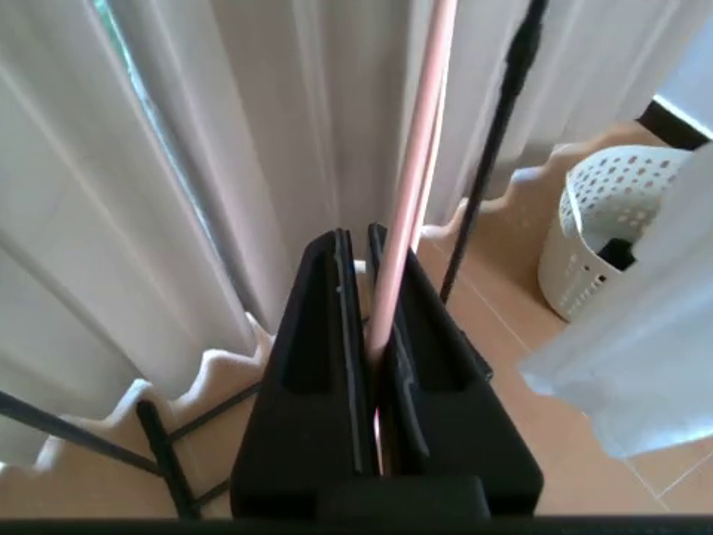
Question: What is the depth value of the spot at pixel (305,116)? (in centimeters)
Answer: 73.0 cm.

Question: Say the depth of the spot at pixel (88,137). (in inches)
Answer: 22.6 in.

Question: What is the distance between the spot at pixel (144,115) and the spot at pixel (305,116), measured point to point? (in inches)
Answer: 9.8 in.

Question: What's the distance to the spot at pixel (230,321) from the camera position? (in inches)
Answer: 40.8 in.

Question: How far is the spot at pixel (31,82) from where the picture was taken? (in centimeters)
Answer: 49.2 cm.

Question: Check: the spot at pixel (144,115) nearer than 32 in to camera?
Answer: Yes.

